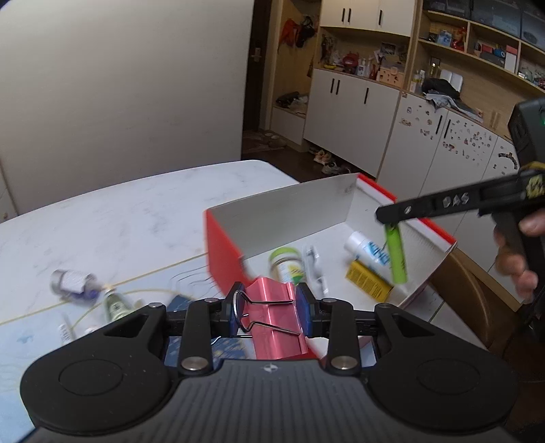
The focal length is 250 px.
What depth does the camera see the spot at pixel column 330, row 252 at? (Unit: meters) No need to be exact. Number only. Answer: 0.41
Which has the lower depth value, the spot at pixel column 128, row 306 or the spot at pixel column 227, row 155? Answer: spot at pixel column 128, row 306
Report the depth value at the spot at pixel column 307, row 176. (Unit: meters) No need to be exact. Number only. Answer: 2.33
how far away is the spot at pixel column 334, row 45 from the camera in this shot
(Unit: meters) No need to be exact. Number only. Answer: 2.06
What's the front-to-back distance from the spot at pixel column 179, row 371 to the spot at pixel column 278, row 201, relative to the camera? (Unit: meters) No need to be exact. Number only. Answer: 0.29
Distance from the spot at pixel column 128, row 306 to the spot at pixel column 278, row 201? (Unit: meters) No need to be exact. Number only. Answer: 0.24
